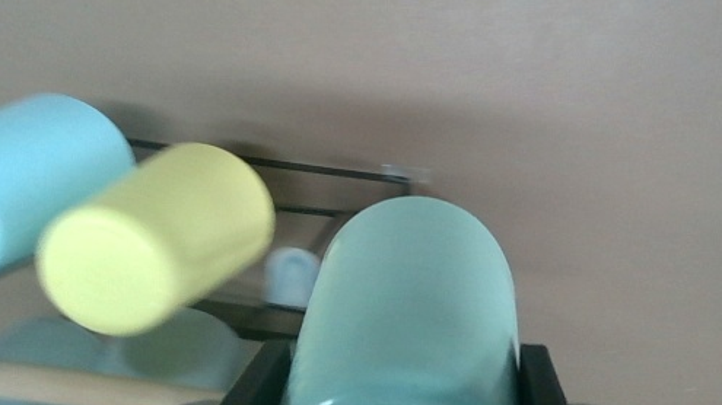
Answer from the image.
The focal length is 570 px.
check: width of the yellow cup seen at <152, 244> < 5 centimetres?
no
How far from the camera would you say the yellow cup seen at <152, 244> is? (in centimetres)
22 centimetres
